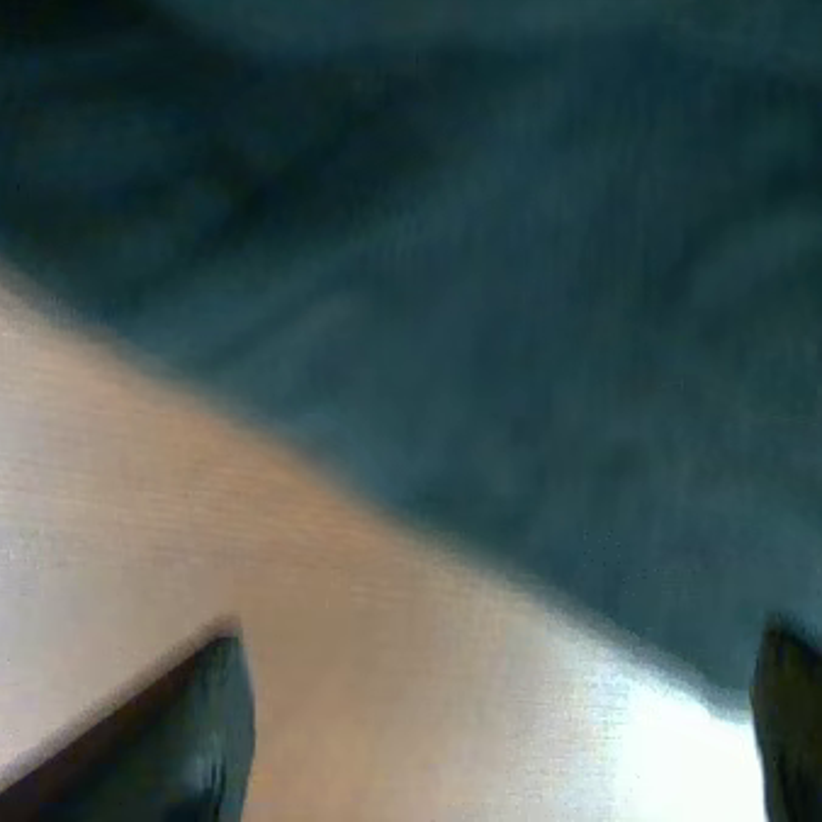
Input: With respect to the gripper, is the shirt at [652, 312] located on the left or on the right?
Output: right
